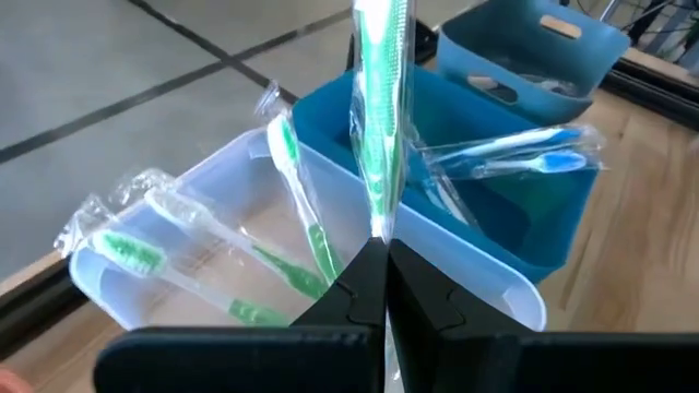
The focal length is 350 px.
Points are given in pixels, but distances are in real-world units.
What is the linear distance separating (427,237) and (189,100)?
1751 millimetres

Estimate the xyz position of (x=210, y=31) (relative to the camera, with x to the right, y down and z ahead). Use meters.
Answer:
(-0.852, -1.013, 2.113)

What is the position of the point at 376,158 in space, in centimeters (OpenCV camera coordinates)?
(0.8, -1.3, 11.2)

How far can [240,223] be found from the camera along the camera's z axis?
242 mm

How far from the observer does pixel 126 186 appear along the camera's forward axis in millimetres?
161

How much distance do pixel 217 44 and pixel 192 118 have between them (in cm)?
68.7

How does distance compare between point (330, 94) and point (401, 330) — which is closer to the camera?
point (401, 330)

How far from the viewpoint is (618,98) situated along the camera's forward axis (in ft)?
1.465

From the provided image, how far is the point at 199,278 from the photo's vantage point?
0.711 ft

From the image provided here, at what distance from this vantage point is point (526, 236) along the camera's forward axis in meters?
0.273

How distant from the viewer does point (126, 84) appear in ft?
5.527

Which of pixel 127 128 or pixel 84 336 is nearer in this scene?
pixel 84 336

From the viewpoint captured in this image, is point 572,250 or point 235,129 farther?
point 235,129

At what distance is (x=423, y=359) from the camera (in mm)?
68

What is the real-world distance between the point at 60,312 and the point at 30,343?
18mm

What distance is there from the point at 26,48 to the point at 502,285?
8.039 feet

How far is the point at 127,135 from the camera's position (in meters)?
1.475

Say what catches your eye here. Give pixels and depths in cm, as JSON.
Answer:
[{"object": "green-bristled toothbrush", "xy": [377, 120], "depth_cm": 11.2}]
